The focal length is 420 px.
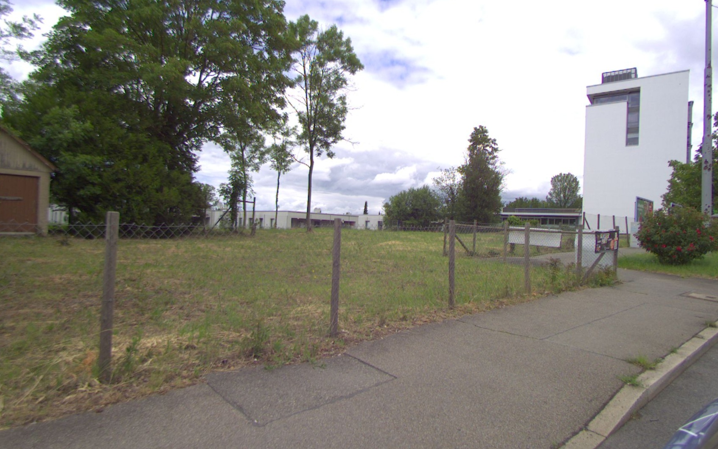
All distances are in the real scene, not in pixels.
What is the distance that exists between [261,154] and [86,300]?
97.0ft

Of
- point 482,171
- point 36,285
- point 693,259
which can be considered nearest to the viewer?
point 36,285

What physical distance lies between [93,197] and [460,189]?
48.0m

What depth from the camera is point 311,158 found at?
28.7 m

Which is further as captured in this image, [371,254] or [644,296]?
[371,254]

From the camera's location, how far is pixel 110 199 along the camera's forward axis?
17.1m

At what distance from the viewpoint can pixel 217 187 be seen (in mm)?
22373

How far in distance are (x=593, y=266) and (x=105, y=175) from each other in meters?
16.8

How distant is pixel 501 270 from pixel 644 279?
13.1 ft

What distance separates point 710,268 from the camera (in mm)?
12747

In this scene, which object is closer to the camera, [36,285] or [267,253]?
[36,285]

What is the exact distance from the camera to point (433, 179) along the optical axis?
188 ft

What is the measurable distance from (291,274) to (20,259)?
5.67m

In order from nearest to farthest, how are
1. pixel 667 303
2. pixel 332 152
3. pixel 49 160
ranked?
pixel 667 303 → pixel 49 160 → pixel 332 152

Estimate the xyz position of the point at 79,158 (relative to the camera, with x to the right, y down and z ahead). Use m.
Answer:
(-10.00, -2.26, 14.92)

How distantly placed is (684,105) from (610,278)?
230ft

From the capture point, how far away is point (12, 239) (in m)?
13.2

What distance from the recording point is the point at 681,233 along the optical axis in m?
13.6

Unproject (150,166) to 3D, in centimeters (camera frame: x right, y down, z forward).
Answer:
(-875, -235, 1759)

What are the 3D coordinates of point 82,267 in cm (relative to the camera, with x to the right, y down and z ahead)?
(-549, 83, 832)

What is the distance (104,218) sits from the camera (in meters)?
16.3

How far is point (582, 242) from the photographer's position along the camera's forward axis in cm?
1129
